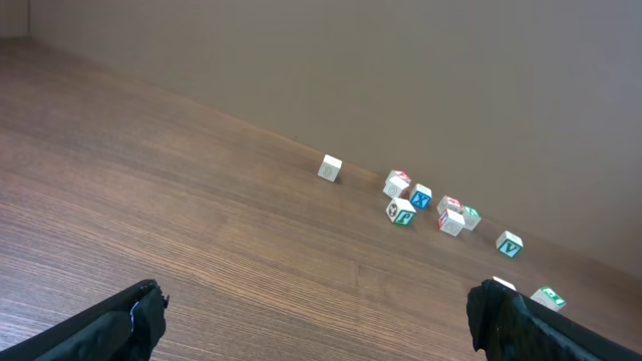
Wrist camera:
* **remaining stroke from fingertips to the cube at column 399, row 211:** 35.8cm.
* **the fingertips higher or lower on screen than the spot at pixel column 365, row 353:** Higher.
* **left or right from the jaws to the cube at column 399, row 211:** Right.
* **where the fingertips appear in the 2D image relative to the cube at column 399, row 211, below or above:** Below.
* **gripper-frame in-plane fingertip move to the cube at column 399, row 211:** Right: 11.7cm and down: 18.8cm.
